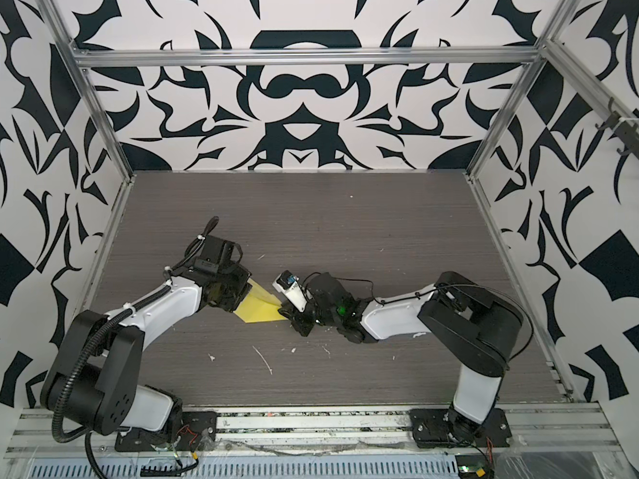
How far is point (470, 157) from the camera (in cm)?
124.8
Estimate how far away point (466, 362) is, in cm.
51.2
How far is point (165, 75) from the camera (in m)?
1.01
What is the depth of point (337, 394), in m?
0.81
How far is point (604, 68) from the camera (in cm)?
77.6
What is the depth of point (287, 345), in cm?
87.5
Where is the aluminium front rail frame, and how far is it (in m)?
(579, 430), 0.776 m
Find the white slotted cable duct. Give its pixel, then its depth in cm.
(395, 468), 71.7 cm
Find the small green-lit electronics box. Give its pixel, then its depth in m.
(472, 470), 0.722 m
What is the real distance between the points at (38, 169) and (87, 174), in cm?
21.5
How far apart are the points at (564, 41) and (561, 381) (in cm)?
81.4
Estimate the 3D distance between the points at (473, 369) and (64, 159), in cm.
101.1
